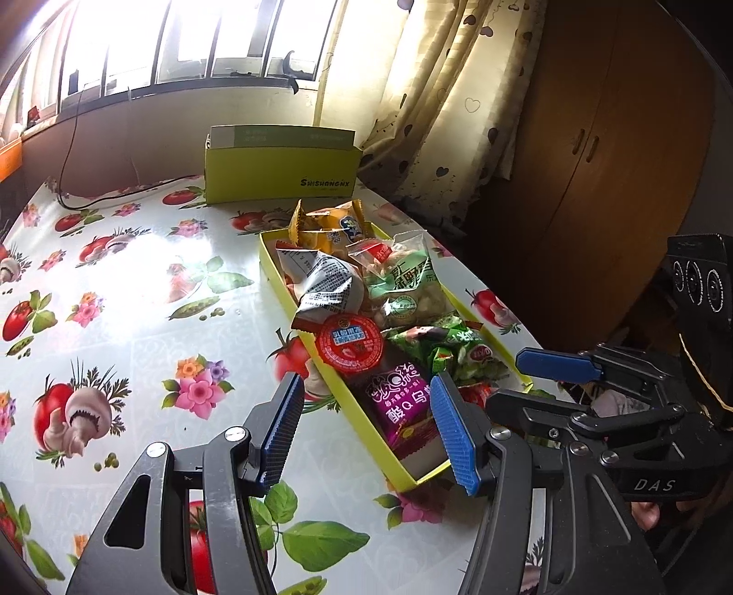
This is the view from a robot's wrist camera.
what depth is pixel 374,229 at
a: 2.0 in
b: 7.3 in
c: 3.8 in
d: 14.3 in
d
what depth is pixel 428,381 at
a: 5.0 in
b: 7.5 in
b
what depth is pixel 522,380 at
a: 8.9 in
b: 4.4 in
c: 36.7 in
d: 18.1 in
a
what depth is pixel 287,433 at
a: 6.9 in
b: 3.6 in
b
what depth is pixel 132,298 at
a: 12.8 in
b: 8.6 in
b
what depth is pixel 184,390 at
a: 6.9 in
b: 10.5 in
a
Tell me how far into the scene pixel 446,263 sits, measured from the camera.
a: 15.7 in
b: 10.0 in
c: 6.4 in
a
Pixel 446,263 and pixel 132,298: distance?
a: 26.4 in
b: 71.9 in
c: 43.6 in
d: 16.0 in
d
